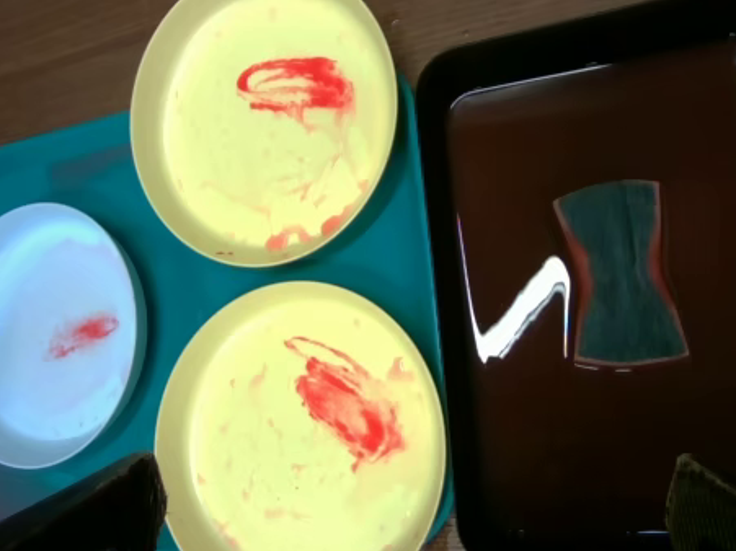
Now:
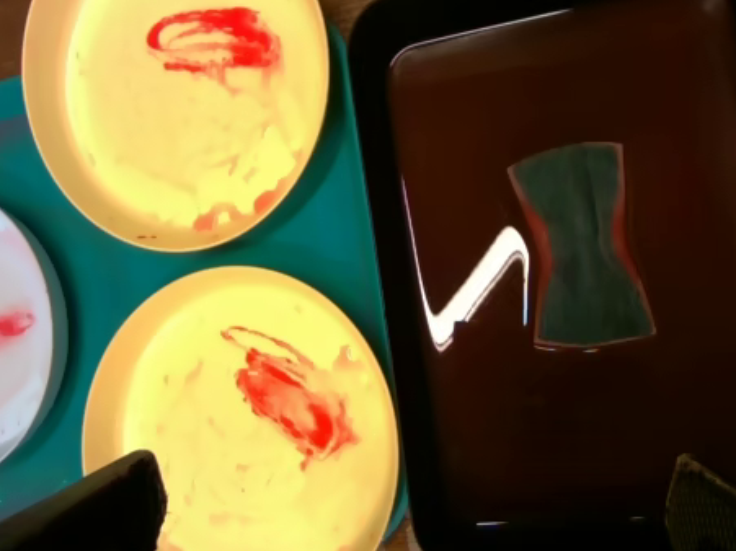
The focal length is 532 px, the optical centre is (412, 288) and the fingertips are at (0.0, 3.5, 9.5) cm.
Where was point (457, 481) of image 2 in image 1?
[497, 487]
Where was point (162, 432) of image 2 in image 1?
[226, 431]
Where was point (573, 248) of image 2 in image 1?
[612, 274]
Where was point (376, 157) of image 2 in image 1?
[435, 188]
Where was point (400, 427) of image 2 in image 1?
[448, 435]
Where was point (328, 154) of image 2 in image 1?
[391, 184]
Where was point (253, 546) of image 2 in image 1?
[304, 541]
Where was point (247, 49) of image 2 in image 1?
[323, 92]
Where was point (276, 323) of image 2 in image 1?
[336, 335]
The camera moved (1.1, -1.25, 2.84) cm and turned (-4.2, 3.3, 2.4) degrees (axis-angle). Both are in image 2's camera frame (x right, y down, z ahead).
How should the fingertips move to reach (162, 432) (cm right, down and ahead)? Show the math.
In image 1: (226, 431)
Lens distortion: small
With the camera's turn undone = (226, 431) rotated by (4.2, -3.3, -2.4) degrees = (200, 401)
Parallax in x = 200 - 162 = 38 px
Pixels from centre = 200 - 412 = -212 px
Depth = (focal length * move right - pixels from centre * move ahead) / parallax = (532 * 1.1 - (-212) * 2.84) / 38 = (585.2 - (-602.08)) / 38 = 1187.28 / 38 = 31.2 cm
Right of the camera ~ -14.9 cm
Down from the camera ~ 8.6 cm
From the fingertips = (right, down, depth) - fingertips = (-14.9, 8.6, 31.2) - (0.0, 3.5, 9.5) = (-14.9, 5.1, 21.7) cm
Would the fingertips close on that exact spot? no
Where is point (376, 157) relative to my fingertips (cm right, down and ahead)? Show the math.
In image 1: (435, 188)
Lens distortion: small
With the camera's turn undone = (435, 188) rotated by (4.2, -3.3, -2.4) degrees = (399, 147)
Parallax in x = 399 - 376 = 23 px
Pixels from centre = 399 - 412 = -13 px
Depth = (focal length * move right - pixels from centre * move ahead) / parallax = (532 * 1.1 - (-13) * 2.84) / 23 = (585.2 - (-36.92)) / 23 = 622.12 / 23 = 27.0 cm
Right of the camera = (x - centre x) * depth / focal length = (376 - 412) * 27.0 / 532 = -1.8 cm
Down from the camera = (y - centre y) * depth / focal length = (157 - 288) * 27.0 / 532 = -6.6 cm
From the fingertips = (right, down, depth) - fingertips = (-1.8, -6.6, 27.0) - (0.0, 3.5, 9.5) = (-1.8, -10.1, 17.5) cm
Would the fingertips close on that exact spot? no
